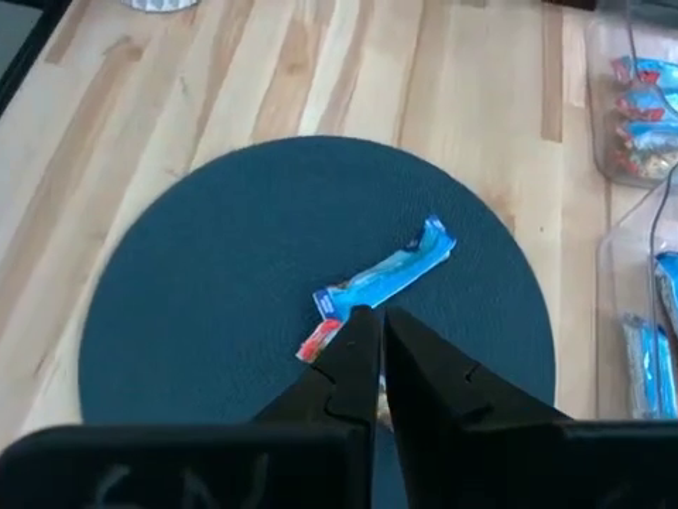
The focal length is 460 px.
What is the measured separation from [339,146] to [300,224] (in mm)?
90

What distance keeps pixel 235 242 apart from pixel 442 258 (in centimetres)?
17.8

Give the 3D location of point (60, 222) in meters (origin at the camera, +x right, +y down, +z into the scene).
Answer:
(-0.240, -0.027, 0.397)

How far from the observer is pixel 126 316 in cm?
36.8

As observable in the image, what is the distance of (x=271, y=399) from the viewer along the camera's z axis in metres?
0.352

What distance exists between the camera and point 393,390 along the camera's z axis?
93 millimetres

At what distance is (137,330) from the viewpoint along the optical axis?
36.5cm

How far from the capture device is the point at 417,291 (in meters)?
0.390

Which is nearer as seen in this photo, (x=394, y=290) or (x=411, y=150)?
(x=394, y=290)

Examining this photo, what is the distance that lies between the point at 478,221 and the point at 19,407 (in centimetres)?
39.9

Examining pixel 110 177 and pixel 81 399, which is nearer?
pixel 81 399

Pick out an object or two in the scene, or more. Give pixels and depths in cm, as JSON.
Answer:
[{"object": "blue bar", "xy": [386, 277], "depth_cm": 37.5}]

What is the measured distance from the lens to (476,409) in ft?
0.200

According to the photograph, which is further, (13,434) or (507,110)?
(507,110)

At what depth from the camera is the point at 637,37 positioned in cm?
53.0

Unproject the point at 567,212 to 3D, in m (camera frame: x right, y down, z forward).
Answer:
(0.218, -0.040, 0.433)

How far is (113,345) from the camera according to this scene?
14.14 inches

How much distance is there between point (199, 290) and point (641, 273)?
0.393 metres
